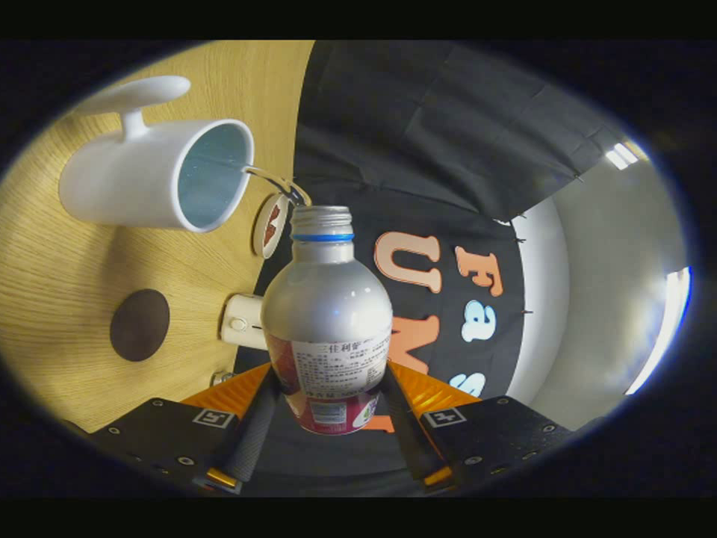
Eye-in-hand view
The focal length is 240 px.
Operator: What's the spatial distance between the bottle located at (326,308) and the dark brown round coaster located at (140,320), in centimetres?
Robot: Best guess: 22.0 centimetres.
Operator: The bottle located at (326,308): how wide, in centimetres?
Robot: I'd put it at 5.9 centimetres.
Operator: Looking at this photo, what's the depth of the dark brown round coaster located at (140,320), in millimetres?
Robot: Depth: 198 millimetres.
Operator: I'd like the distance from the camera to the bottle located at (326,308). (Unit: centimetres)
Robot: Somewhere near 9.6 centimetres.
